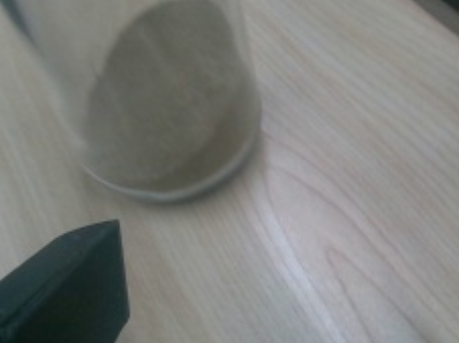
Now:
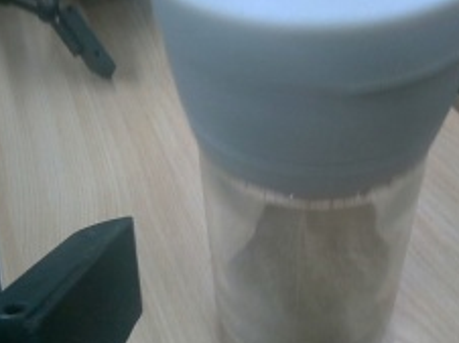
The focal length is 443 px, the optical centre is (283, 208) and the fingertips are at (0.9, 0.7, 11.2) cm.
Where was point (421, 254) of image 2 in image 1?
[301, 88]
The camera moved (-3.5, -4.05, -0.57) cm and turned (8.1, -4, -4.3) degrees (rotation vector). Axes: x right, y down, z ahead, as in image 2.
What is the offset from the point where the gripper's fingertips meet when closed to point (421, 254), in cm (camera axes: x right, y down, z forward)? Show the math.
Same point in image 1: (301, 88)
Lens distortion: small
Without the rotation = (301, 88) rotated by (-8.1, 4, 4.3) degrees = (338, 155)
Disparity in y = 155 − 254 = -99 px
Pixels from centre = 155 − 208 = -53 px
Depth = (focal length × move down − pixels from centre × move ahead) ÷ disparity = (443 × (-4.05) − (-53) × (-0.57)) ÷ (-99) = (-1794.15 − 30.21) ÷ (-99) = -1824.36 ÷ (-99) = 18.4 cm
Right of the camera = (x − centre x) × depth ÷ focal length = (421 − 283) × 18.4 ÷ 443 = 5.7 cm
Down from the camera = (y − centre y) × depth ÷ focal length = (254 − 208) × 18.4 ÷ 443 = 1.9 cm
Offset = (right, down, depth) − fingertips = (5.7, 1.9, 18.4) − (0.9, 0.7, 11.2) = (4.8, 1.2, 7.2) cm
Between the fingers? no
